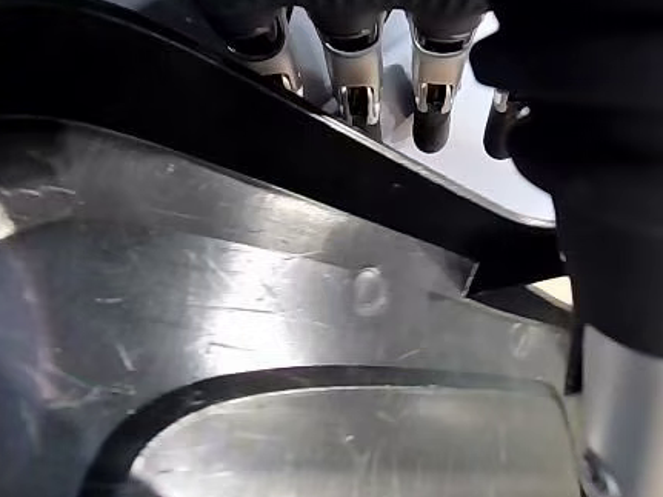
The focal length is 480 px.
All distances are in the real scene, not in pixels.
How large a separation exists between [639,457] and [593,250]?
0.035 m

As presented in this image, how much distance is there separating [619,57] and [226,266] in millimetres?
110

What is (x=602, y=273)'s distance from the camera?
0.203 ft

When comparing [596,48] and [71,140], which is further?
[71,140]

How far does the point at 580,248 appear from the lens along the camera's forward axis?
0.063 m

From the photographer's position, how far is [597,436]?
7.3cm

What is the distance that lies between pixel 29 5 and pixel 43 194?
0.043m

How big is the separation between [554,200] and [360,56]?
0.297 ft

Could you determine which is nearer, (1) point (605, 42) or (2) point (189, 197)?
(1) point (605, 42)

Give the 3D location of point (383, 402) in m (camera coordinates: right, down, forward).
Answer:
(0.016, 0.046, 0.144)

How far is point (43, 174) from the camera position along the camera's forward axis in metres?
0.128

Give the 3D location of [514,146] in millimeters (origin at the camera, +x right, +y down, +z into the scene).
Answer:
(27, -15, 69)

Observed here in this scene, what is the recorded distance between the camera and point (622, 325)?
0.063 meters

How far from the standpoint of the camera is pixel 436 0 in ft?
0.284

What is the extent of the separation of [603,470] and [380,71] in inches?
4.65

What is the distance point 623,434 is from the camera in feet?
0.228

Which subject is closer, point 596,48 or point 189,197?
point 596,48

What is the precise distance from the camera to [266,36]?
4.71 inches

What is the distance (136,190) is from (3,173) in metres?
0.028

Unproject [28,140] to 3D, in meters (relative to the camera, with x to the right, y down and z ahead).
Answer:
(-0.074, -0.027, 0.128)

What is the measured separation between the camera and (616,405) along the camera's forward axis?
69 millimetres
